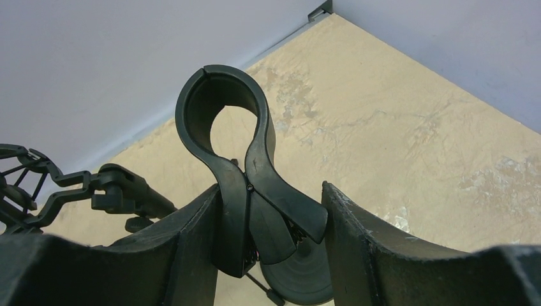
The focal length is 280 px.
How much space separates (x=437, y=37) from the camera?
0.397 meters

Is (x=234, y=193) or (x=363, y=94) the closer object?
(x=234, y=193)

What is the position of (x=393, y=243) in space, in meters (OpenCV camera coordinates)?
(0.030, 0.022, 0.070)

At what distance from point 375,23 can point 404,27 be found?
63 millimetres

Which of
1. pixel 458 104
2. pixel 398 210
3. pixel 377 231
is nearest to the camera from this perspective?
pixel 377 231

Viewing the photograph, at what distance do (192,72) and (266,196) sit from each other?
0.433 meters

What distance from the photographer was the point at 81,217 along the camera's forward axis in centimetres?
42.4

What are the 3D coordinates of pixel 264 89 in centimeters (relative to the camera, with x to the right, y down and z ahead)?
(-1.9, -11.4, 46.9)

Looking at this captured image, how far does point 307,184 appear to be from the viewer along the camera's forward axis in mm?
366

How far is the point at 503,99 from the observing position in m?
0.358

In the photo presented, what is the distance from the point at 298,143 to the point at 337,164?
0.065 meters

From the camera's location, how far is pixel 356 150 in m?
0.374

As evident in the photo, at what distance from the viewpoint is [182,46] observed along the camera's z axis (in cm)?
45.0

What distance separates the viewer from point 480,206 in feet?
1.002

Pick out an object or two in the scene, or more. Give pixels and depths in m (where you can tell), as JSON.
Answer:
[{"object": "empty black clip-topped stand", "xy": [255, 146]}, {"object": "bench", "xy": [408, 127], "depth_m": 0.373}, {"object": "clip", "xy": [249, 185], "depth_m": 0.122}]

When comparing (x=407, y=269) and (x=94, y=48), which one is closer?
(x=407, y=269)

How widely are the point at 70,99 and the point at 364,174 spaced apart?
1.434ft

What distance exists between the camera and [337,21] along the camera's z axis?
0.513 m
